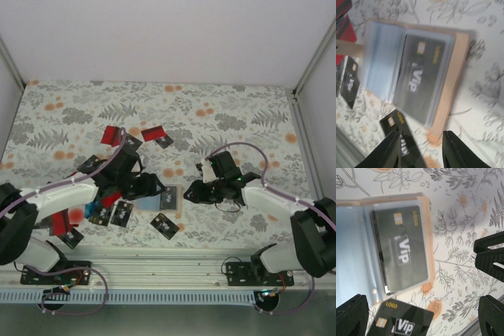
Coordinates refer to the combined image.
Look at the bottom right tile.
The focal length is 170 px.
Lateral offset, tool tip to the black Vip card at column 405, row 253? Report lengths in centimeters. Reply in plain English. 2.0 centimetres to the left or so.
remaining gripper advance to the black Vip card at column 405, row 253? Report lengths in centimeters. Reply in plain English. That'd be 8.5 centimetres.
